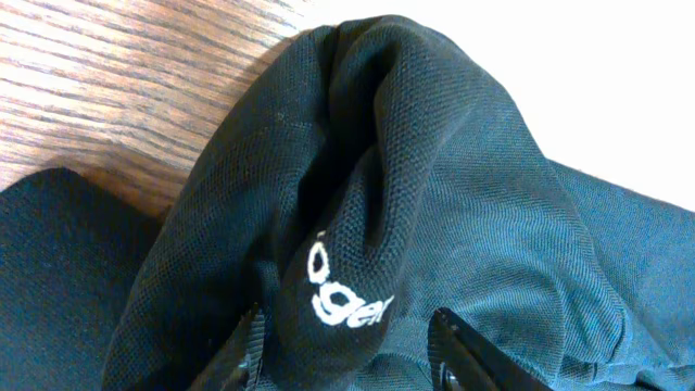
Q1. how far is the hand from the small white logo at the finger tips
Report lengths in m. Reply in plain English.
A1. From the fingertips, the distance to the small white logo comes to 0.030 m.

